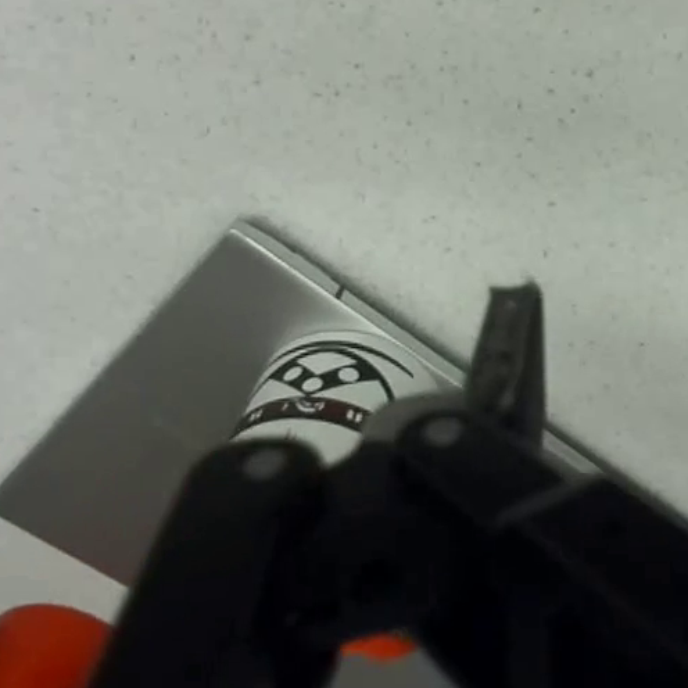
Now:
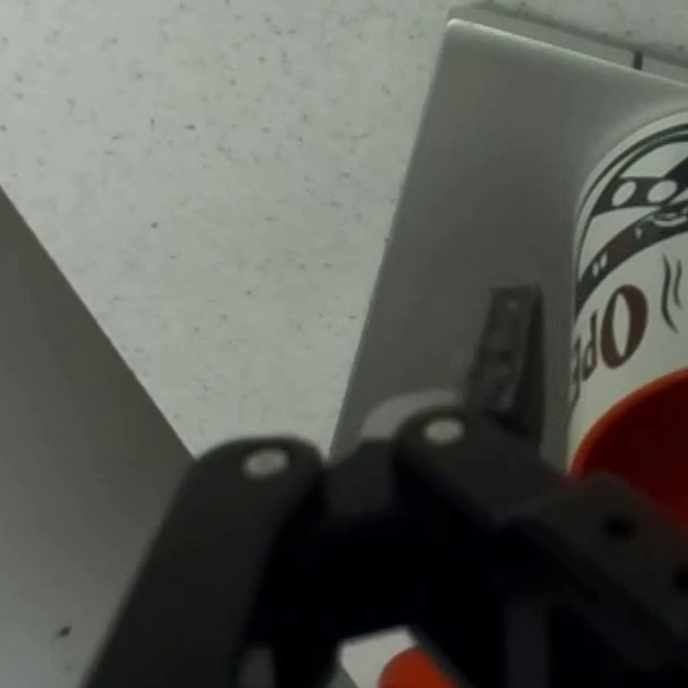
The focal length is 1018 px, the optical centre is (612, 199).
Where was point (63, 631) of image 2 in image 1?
out of view
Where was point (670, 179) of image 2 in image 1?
[321, 378]
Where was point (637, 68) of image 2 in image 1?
[336, 297]
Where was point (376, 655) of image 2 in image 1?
[2, 602]
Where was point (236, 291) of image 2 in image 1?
[17, 317]
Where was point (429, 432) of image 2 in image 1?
on the gripper
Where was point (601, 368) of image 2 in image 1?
hidden
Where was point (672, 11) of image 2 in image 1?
[376, 267]
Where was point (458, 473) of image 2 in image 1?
on the gripper
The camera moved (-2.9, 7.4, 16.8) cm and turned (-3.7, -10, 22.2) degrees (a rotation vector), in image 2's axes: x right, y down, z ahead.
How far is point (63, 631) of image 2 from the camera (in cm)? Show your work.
Match in image 1: out of view, so can't triangulate
Depth: about 38.3 cm
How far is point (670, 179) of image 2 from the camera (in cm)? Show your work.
Match in image 1: (321, 378)
Lens distortion: small
With the camera's turn undone = (321, 378) rotated by (3.7, 10, -22.2) degrees = (576, 368)
Disparity in y = 368 - 179 = 189 px
Pixels from centre = 368 - 199 = 169 px
Depth = (focal length * move down - pixels from centre * move ahead) / disparity = (1018 * 7.4 - 169 * 16.8) / 189 = (7533.2 - 2839.2) / 189 = 4694 / 189 = 24.8 cm
